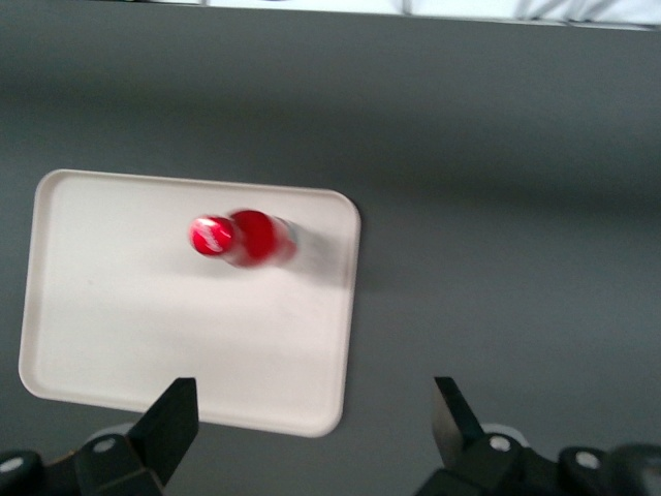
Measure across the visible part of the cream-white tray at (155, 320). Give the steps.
Physical size ≈ 38.4 cm
Edge pixels: (27, 285), (351, 317)
Apparent size = √((351 - 27)² + (317 - 285)²) = 326 px
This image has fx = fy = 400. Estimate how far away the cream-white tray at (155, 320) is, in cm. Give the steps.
Depth = focal length × physical size / apparent size = 400 × 38.4 / 326 = 47.1 cm
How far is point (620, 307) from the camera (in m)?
0.422
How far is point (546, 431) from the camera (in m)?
0.423
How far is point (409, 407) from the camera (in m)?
0.433
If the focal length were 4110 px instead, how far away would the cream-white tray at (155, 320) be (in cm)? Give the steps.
Depth = focal length × physical size / apparent size = 4110 × 38.4 / 326 = 484.1 cm
